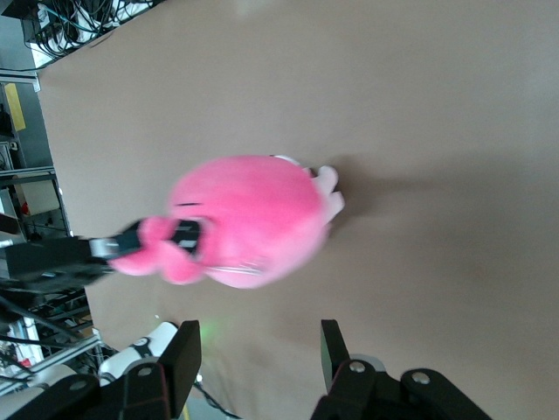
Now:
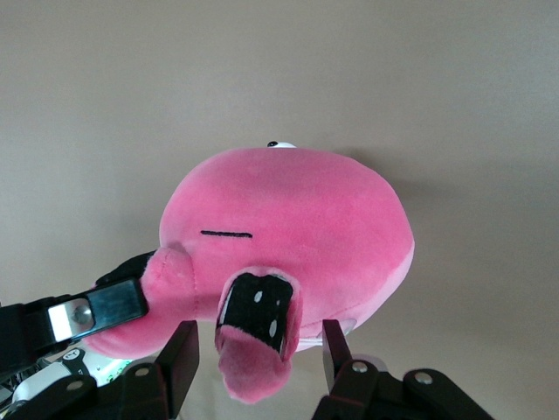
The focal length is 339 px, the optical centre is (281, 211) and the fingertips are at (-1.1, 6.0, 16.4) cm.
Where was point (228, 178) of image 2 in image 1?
[198, 174]
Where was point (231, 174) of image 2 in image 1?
[201, 172]
